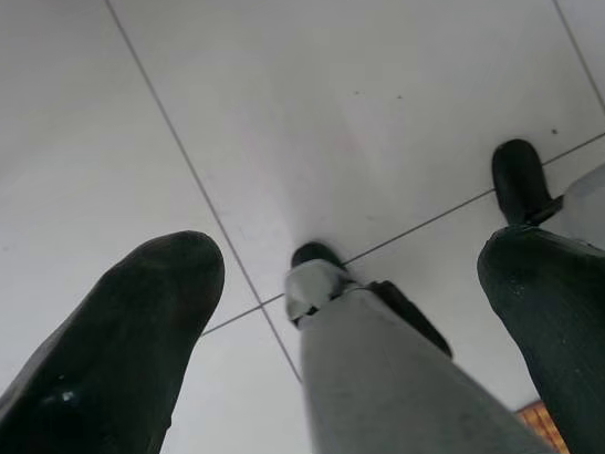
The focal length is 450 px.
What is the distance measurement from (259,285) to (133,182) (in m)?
0.225

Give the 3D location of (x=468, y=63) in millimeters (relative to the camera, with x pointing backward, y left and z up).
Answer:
(-616, -231, 227)

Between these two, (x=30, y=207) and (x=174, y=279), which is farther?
(x=30, y=207)

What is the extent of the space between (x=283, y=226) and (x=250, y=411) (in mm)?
273

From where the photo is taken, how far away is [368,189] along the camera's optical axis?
631mm

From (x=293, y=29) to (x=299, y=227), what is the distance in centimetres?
27.0

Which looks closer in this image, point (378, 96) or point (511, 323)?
point (511, 323)

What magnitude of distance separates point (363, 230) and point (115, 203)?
0.347 metres

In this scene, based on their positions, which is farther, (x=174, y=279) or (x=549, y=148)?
(x=549, y=148)

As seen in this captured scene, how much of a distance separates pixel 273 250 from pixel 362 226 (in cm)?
12.9

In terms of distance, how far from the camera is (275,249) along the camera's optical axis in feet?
2.093

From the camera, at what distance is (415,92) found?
618 millimetres

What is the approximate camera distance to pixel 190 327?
88 millimetres

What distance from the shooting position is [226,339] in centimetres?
65.0

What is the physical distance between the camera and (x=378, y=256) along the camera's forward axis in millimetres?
640

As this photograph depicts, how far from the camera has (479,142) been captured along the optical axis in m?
0.626

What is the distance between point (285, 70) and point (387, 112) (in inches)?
5.95

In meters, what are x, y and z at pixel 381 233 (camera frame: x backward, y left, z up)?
(-0.637, -0.112, -0.008)

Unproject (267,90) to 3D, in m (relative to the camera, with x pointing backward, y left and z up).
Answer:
(-0.614, 0.048, 0.186)

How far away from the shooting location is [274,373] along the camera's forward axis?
0.652 metres

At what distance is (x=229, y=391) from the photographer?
0.655m
